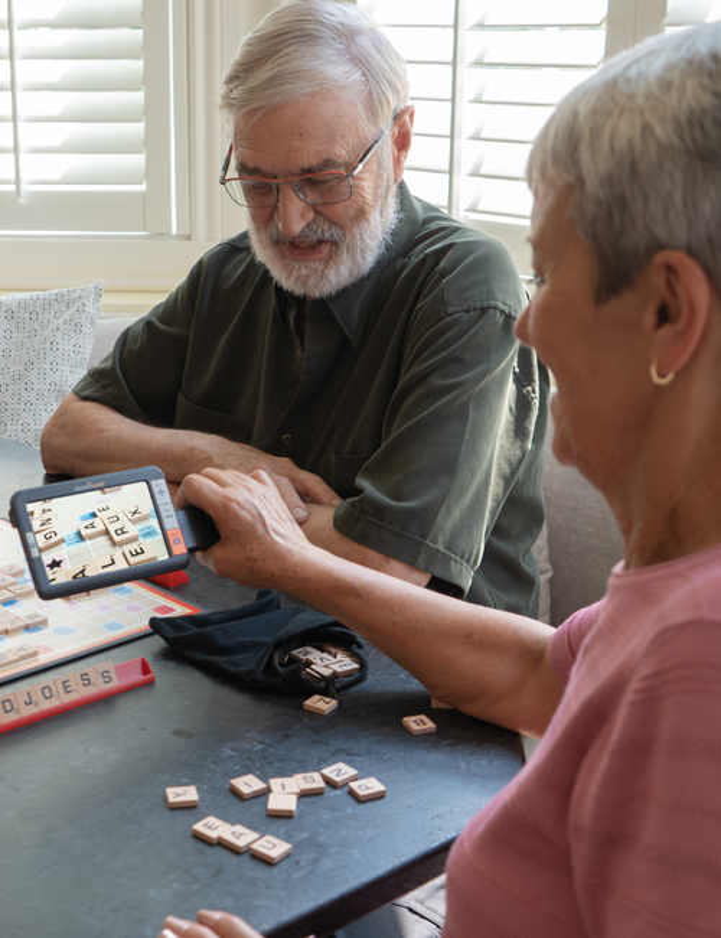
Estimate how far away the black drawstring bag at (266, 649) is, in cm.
103.2
